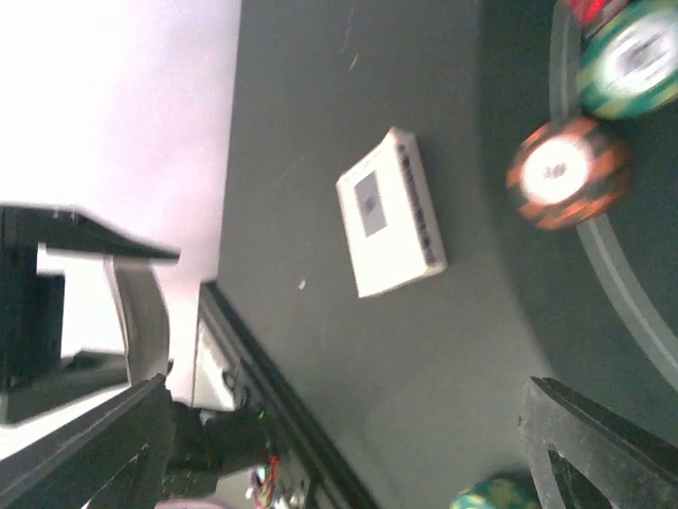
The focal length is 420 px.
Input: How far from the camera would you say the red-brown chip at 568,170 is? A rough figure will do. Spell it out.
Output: Seventeen centimetres
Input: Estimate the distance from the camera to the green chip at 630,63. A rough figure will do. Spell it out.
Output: Fifteen centimetres
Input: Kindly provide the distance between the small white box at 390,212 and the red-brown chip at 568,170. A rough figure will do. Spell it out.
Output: Eleven centimetres
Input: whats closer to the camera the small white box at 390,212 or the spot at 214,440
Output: The small white box at 390,212
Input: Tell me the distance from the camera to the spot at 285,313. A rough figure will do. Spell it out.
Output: Forty-four centimetres
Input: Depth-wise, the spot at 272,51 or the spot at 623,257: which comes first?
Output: The spot at 623,257
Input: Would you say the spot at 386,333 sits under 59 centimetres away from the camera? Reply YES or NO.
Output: YES
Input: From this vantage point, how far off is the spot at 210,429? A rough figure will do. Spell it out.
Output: Forty-two centimetres
